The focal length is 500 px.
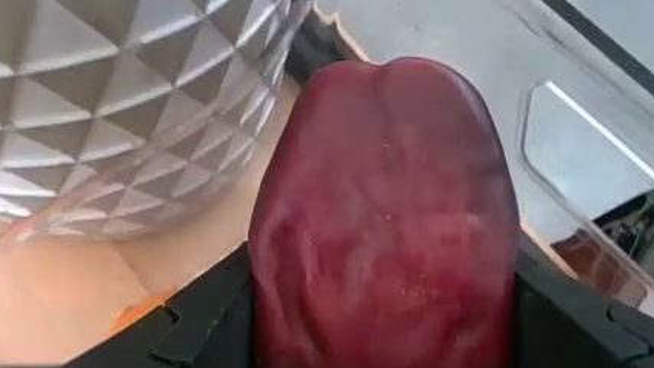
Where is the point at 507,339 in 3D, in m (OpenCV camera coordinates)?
(0.031, 0.026, 0.085)

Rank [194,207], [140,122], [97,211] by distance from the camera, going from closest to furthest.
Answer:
[140,122], [97,211], [194,207]

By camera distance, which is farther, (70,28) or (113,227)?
(113,227)

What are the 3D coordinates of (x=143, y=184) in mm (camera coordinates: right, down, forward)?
(-51, 0, 139)

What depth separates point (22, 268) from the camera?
0.175m

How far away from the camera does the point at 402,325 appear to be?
0.265 feet

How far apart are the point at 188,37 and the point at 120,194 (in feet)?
0.202

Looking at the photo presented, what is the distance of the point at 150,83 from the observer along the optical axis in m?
0.101

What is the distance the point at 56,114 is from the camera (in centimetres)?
9.8

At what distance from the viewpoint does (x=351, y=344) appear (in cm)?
8.1

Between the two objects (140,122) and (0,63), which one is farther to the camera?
(140,122)

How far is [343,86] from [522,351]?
5.5 centimetres

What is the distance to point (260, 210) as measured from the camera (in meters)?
0.090

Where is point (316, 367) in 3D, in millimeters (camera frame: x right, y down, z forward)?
(-2, 30, 82)

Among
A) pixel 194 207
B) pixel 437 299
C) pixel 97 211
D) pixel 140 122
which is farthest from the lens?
pixel 194 207

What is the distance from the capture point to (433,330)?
8.1 cm

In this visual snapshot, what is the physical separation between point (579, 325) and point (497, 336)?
0.017 metres

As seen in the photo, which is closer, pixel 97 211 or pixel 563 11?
pixel 97 211

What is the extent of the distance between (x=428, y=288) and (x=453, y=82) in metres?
0.037

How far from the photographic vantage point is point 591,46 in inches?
57.55

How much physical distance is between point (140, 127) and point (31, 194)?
0.042 m

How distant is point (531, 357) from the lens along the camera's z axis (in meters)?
0.081

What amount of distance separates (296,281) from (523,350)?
0.129 feet
